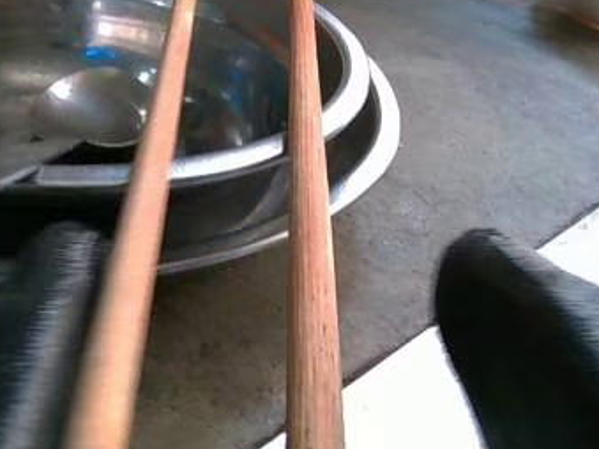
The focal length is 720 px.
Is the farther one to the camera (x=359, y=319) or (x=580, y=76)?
(x=580, y=76)

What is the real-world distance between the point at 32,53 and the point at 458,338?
0.526 feet

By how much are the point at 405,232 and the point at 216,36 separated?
0.257ft

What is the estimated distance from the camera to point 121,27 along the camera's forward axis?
21.2cm

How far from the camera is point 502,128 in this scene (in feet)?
0.911

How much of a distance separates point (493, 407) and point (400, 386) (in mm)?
65

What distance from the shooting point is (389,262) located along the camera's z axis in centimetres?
19.0

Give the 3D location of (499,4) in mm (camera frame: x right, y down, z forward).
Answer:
(114, -127, 423)

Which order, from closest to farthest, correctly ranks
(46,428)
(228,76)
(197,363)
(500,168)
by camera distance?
(46,428) < (197,363) < (228,76) < (500,168)

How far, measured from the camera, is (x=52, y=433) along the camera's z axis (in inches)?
2.46

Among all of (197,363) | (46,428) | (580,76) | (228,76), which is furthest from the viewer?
(580,76)

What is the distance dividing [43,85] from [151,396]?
0.113 metres

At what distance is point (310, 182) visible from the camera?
0.120m

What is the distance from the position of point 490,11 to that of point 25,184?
35.4 cm

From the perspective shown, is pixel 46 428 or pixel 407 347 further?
pixel 407 347

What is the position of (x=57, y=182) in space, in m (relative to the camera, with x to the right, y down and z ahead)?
(-0.038, -0.007, 0.111)

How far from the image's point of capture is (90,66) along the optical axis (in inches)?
8.26

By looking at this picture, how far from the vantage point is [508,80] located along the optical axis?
322mm

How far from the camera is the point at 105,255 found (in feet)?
0.299

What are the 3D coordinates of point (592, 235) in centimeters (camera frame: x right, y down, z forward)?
(8.5, 0.3, 22.0)

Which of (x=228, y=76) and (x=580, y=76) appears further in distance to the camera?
(x=580, y=76)

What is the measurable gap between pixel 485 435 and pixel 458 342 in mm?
12

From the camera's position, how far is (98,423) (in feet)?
0.217
